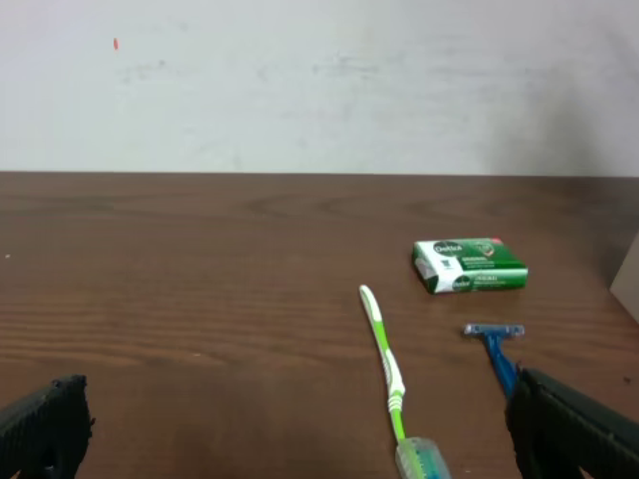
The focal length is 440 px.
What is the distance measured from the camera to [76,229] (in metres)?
0.46

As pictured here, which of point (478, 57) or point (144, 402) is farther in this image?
point (478, 57)

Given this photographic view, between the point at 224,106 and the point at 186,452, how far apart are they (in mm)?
427

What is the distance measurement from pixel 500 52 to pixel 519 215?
202 millimetres

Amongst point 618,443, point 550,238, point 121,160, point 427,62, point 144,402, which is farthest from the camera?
point 121,160

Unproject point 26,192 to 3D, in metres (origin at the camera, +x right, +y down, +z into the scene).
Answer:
(-0.372, -0.059, 0.530)

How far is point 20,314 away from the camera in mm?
344

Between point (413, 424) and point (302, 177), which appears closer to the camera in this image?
point (413, 424)

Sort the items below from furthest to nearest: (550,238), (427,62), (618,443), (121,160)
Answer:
(121,160) > (427,62) > (550,238) > (618,443)

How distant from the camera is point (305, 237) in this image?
1.555ft

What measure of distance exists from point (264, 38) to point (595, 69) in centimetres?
41.5

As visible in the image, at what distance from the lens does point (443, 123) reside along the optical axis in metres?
0.59

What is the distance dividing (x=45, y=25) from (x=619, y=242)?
694 millimetres

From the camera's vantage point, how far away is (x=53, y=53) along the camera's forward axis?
50.4 cm

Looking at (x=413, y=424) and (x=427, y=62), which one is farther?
(x=427, y=62)

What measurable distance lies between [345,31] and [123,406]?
45.9 cm

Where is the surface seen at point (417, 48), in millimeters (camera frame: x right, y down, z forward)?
(117, -232, 539)

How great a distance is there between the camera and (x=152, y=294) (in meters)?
0.38

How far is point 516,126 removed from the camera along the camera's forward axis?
0.60 m

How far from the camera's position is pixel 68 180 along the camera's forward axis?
566mm

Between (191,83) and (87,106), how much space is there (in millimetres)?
140

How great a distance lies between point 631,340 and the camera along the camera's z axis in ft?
1.19

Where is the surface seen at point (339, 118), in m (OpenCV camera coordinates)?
(0.024, -0.159, 0.579)
